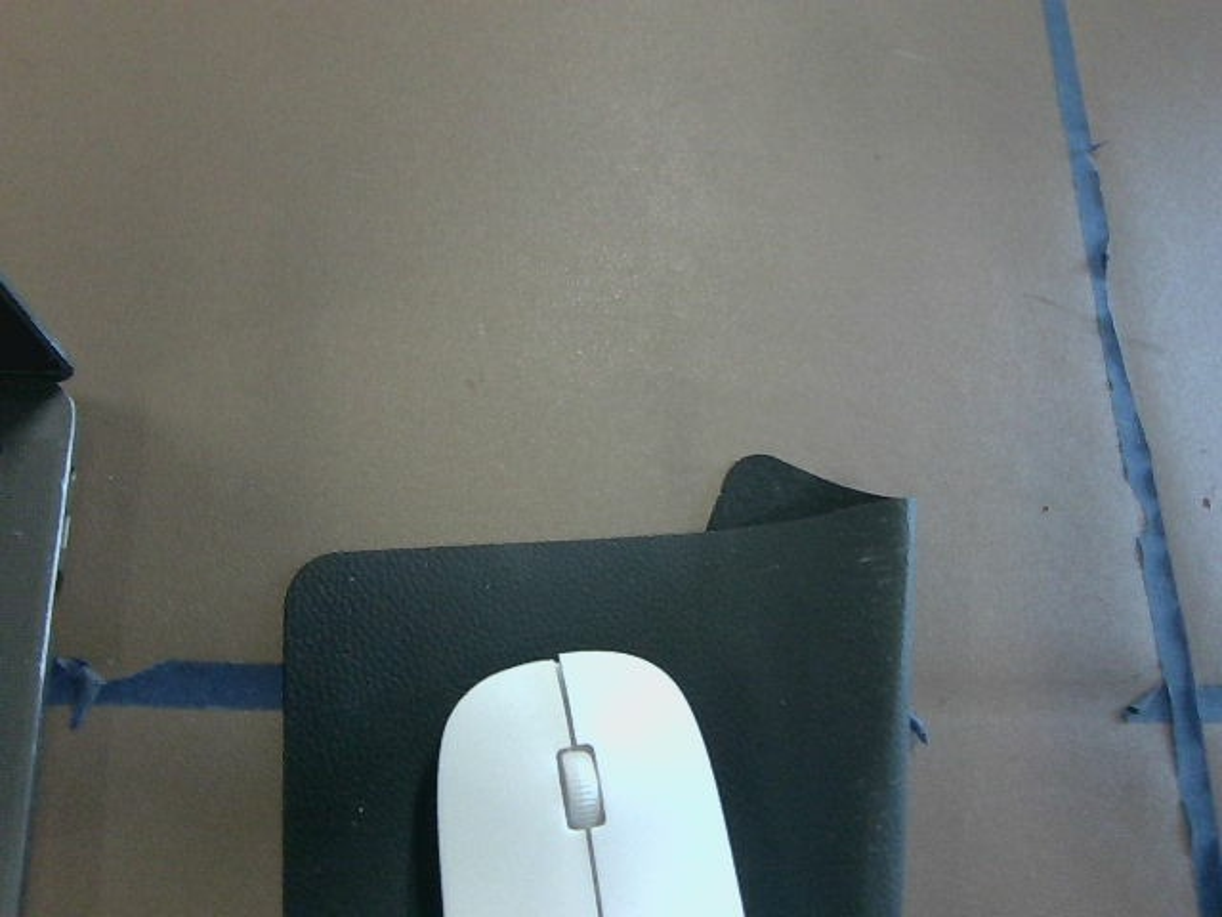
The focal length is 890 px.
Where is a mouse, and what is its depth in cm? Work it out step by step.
Position in the image: (579, 803)
Edges: (438, 784), (715, 784)
Span in pixels = 715 - 438 = 277 px
Real span ~ 5.5 cm
Depth = focal length * real span / span in pixels = 890 * 5.5 / 277 = 17.7 cm
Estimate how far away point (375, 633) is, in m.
0.20
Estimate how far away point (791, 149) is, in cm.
27.3
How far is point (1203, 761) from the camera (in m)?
0.23
